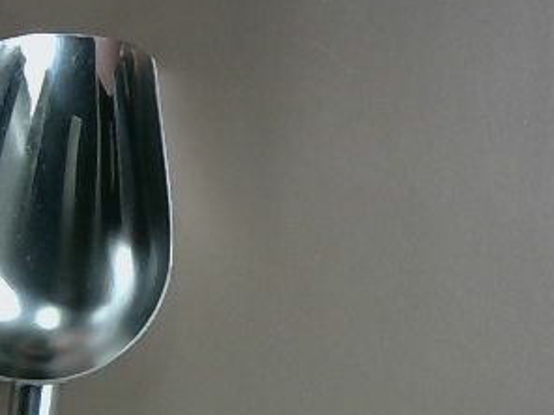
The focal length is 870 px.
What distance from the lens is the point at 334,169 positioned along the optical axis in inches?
15.14

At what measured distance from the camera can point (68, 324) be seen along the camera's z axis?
35.7 centimetres

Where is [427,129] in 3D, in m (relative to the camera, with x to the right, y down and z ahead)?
(0.068, -0.035, 0.385)

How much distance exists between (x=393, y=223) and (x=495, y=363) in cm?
7.7

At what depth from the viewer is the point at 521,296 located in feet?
1.256

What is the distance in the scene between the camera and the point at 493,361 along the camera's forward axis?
0.382 meters

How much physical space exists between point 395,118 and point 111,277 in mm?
142

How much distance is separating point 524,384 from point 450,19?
167 millimetres

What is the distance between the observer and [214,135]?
0.385 metres

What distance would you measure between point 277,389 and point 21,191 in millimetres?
138

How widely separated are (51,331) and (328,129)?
14.5cm

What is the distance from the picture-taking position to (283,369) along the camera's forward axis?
0.382 meters

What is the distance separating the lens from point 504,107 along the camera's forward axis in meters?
0.385

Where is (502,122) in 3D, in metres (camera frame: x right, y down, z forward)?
(0.102, -0.038, 0.385)

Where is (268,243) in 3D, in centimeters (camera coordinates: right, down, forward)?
(-0.4, 1.6, 38.3)

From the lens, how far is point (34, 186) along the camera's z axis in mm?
362

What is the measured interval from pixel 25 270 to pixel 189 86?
4.15 inches

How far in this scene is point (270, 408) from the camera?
381 millimetres
